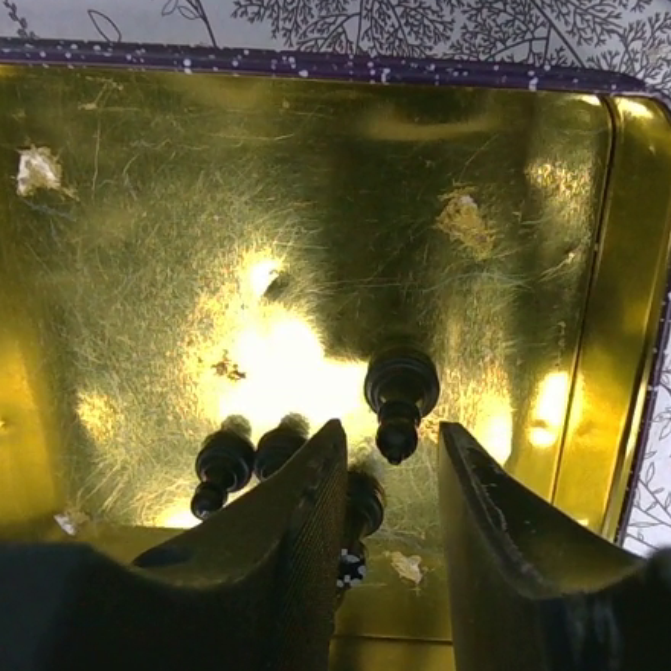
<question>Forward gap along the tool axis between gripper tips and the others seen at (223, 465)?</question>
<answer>1.0 centimeters</answer>
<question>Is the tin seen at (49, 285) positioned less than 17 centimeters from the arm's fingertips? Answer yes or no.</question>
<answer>Yes</answer>
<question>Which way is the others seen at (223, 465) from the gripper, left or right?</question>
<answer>Left</answer>
